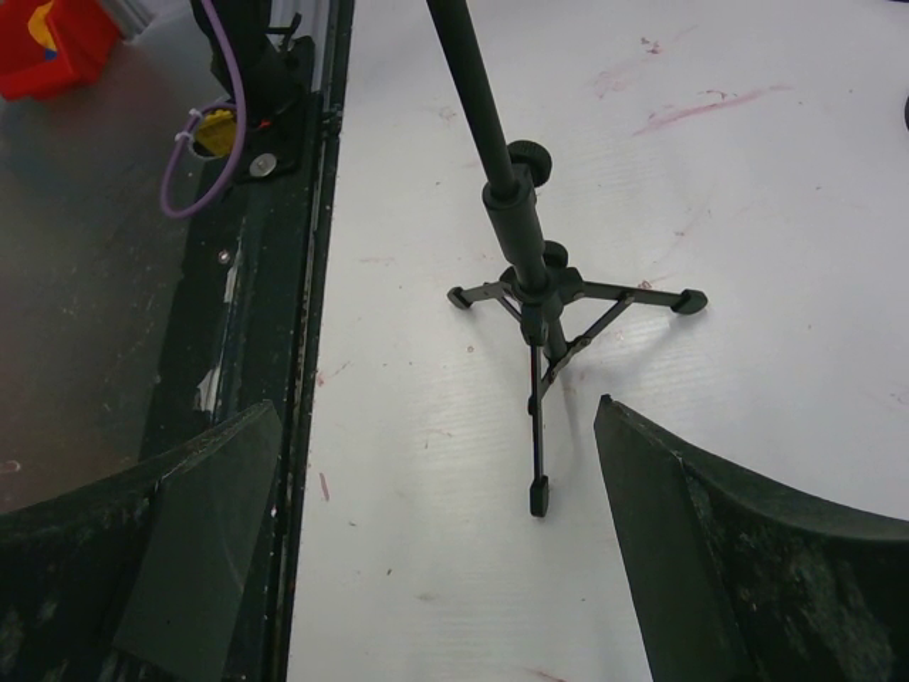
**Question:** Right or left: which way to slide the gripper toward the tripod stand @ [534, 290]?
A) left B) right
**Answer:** B

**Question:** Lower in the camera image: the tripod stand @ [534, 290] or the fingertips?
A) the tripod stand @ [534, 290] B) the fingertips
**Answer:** B

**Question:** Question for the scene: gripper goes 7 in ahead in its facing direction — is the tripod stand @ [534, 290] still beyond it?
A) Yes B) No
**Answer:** B

